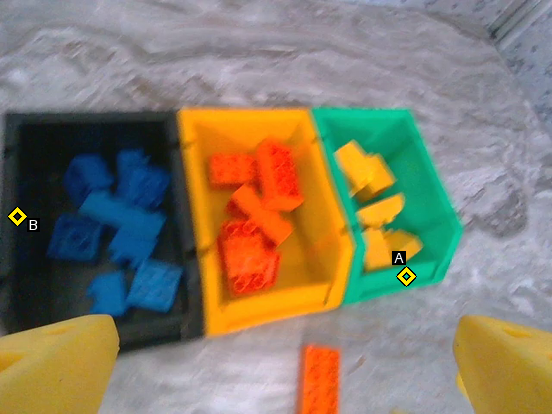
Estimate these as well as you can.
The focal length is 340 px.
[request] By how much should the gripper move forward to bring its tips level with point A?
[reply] 198 mm.
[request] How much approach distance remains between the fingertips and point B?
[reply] 125 mm.
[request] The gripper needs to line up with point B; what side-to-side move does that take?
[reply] 175 mm left.
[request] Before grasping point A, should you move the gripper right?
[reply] Yep.
